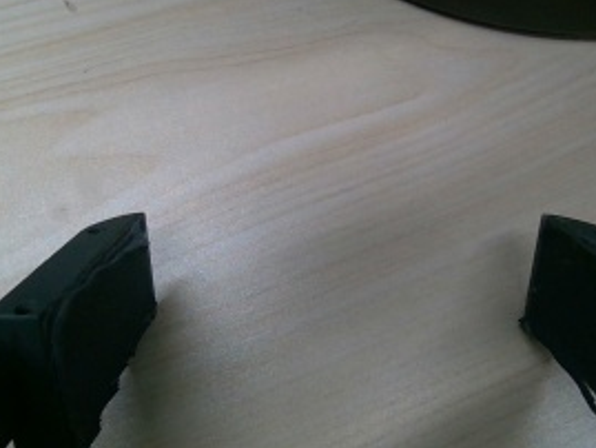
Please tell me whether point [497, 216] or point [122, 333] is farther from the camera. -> Point [497, 216]
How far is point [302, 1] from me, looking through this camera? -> 15.1 centimeters
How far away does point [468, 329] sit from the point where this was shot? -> 10.4 centimeters
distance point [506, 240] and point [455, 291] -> 1.9 centimeters
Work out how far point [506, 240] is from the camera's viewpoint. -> 11.3 centimeters
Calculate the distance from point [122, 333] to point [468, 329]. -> 7.1 centimeters
